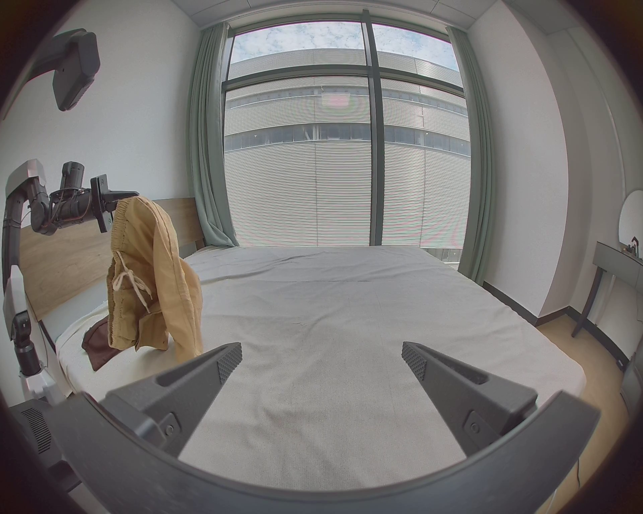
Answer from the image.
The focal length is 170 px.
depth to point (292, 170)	140.5 cm
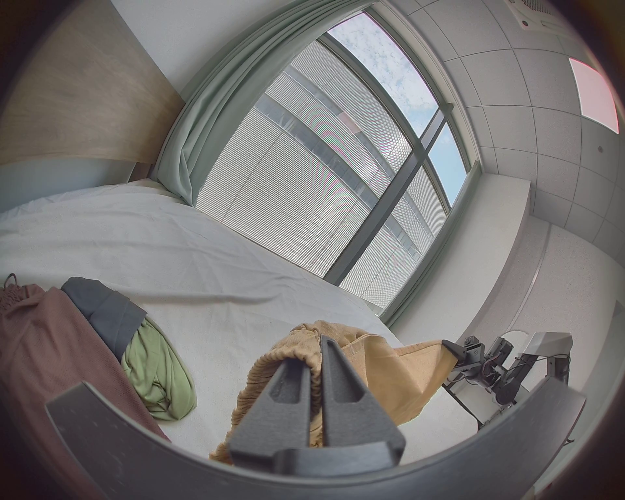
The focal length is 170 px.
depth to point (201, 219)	79.4 cm
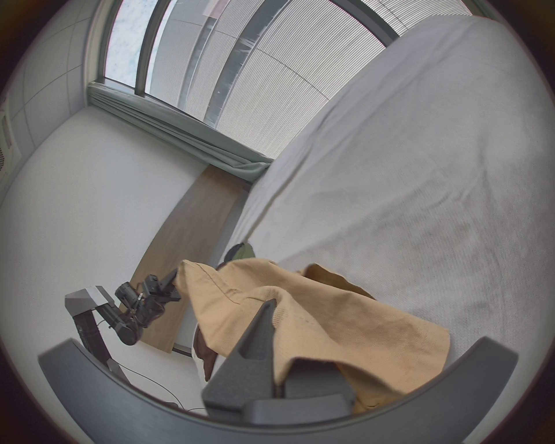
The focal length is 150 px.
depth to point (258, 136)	113.7 cm
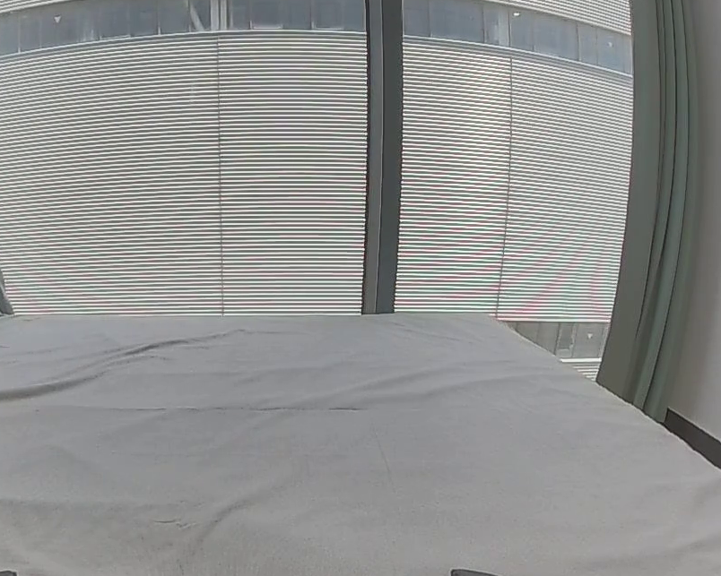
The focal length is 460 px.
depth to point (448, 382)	97.1 cm
